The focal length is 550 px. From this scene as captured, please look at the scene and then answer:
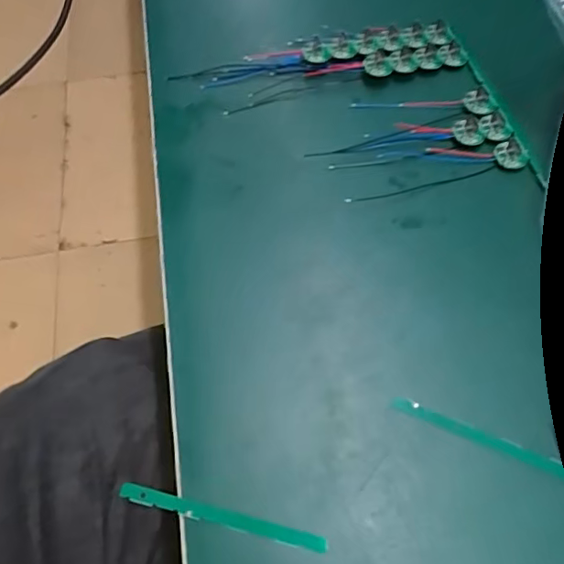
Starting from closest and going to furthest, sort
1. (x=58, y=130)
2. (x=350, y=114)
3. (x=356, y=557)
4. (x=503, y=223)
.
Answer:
(x=356, y=557)
(x=503, y=223)
(x=350, y=114)
(x=58, y=130)

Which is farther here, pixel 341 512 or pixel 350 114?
pixel 350 114

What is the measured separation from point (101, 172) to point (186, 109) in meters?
1.20

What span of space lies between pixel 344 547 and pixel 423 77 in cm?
23.1

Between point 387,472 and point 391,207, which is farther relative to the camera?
point 391,207

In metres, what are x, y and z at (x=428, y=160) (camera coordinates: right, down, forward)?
(0.071, -0.059, 0.266)

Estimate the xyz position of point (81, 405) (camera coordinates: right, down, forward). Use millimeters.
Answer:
(-134, 82, 366)

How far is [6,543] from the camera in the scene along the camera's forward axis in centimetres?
32.8

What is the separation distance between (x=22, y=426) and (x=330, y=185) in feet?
0.83

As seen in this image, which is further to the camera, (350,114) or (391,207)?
(350,114)

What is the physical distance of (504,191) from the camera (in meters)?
0.26

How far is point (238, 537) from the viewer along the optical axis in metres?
0.19

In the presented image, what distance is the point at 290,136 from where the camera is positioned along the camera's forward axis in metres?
0.27

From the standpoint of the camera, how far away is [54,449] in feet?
1.14

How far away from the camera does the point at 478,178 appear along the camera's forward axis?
0.850 ft

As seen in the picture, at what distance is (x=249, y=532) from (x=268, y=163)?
162 millimetres

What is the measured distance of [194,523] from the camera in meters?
0.19

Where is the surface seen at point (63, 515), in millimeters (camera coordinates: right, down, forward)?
(-135, 145, 340)

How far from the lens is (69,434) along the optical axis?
1.160ft

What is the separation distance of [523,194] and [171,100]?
7.15 inches

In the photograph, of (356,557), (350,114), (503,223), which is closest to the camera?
(356,557)

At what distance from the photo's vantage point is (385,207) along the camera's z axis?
0.25 metres

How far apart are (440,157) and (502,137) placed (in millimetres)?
31
